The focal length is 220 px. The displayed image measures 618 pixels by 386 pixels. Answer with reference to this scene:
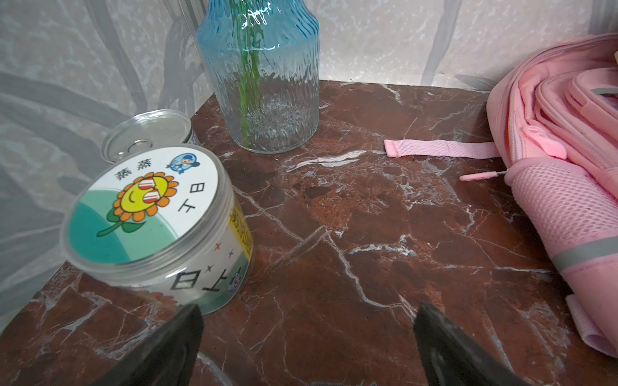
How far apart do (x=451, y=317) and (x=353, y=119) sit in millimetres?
237

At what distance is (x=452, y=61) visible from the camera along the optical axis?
352 millimetres

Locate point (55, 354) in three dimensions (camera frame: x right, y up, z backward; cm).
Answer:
(-17.5, -10.5, -14.9)

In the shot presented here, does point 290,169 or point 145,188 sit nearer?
point 145,188

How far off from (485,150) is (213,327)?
323mm

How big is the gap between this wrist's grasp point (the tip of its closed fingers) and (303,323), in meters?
0.071

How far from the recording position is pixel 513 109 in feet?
0.745

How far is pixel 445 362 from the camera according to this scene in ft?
0.249

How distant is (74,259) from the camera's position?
0.100 metres

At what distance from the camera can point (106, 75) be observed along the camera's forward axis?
25.5cm

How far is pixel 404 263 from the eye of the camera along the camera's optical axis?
0.584 ft

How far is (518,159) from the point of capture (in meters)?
0.194

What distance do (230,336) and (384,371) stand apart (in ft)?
0.343

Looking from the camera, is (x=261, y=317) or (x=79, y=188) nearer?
(x=261, y=317)

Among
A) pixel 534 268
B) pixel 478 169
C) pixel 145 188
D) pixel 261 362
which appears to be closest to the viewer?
pixel 145 188

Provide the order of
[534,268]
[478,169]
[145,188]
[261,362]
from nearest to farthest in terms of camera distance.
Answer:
[145,188] < [261,362] < [534,268] < [478,169]

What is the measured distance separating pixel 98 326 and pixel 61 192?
15.4 cm

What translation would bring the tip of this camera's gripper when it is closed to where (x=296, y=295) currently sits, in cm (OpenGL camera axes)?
(-0.9, -2.4, -7.1)

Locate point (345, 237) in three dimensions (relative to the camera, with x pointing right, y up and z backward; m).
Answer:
(0.034, -0.038, -0.195)

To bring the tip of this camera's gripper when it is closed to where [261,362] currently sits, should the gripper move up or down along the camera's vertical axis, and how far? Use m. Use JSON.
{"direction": "down", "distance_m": 0.055}

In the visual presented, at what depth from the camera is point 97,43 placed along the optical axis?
242mm

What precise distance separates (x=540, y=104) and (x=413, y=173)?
156 mm

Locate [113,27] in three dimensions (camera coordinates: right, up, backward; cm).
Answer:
(-23.0, 18.3, -25.6)

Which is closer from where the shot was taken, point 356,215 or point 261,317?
point 261,317

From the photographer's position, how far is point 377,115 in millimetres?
309

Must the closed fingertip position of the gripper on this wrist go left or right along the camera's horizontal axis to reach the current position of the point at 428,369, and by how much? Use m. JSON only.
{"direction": "right", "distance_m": 0.047}
